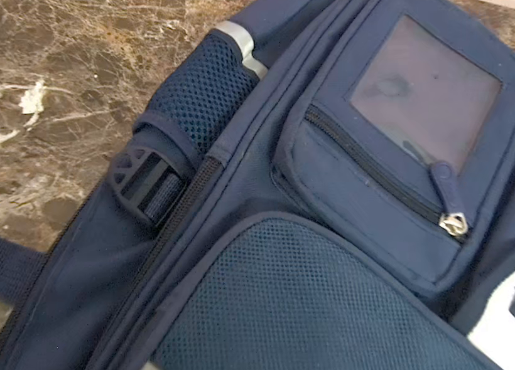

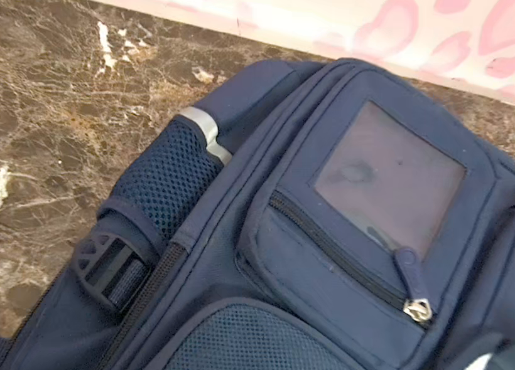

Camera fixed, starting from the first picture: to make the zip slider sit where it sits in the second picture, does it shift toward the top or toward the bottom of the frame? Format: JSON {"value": "toward the bottom"}
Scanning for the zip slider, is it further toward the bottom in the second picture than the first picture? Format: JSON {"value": "yes"}
